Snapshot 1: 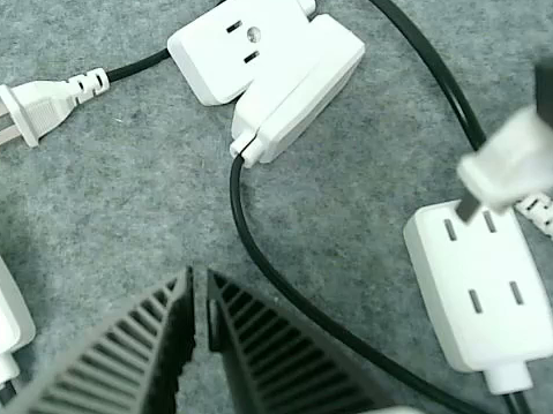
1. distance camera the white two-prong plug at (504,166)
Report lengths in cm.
12.3
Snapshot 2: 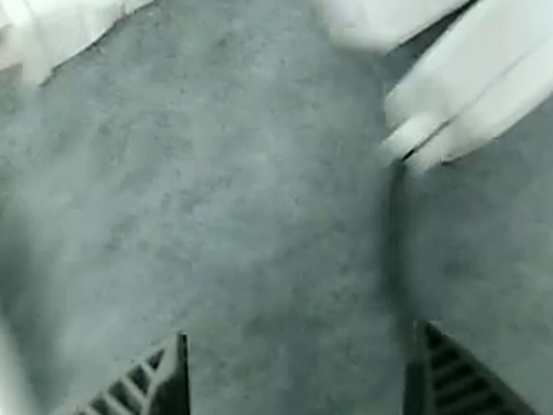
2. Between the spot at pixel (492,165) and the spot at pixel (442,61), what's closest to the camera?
spot at pixel (442,61)
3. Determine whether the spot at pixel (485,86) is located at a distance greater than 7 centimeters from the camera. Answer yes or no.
yes
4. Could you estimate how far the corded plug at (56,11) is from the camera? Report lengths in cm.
15.9
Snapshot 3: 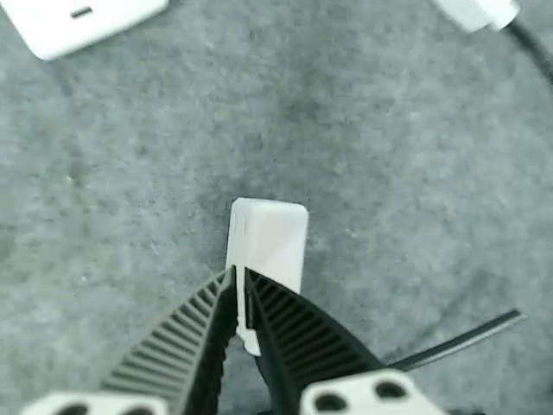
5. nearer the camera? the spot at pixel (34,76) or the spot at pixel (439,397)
spot at pixel (34,76)
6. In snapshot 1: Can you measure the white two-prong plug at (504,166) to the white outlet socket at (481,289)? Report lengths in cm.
4.7
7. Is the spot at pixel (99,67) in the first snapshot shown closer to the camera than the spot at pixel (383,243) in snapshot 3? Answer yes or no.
no
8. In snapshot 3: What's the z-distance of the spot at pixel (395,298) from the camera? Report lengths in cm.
17.6
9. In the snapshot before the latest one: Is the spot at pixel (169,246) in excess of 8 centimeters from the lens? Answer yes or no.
yes
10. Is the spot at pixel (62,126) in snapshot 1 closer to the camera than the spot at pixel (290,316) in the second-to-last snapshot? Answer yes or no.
no
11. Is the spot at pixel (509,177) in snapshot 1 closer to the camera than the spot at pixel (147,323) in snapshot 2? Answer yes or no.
yes
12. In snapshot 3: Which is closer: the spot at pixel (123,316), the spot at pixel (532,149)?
spot at pixel (123,316)
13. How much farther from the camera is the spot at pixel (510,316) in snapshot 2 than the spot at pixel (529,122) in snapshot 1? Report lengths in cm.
4.1
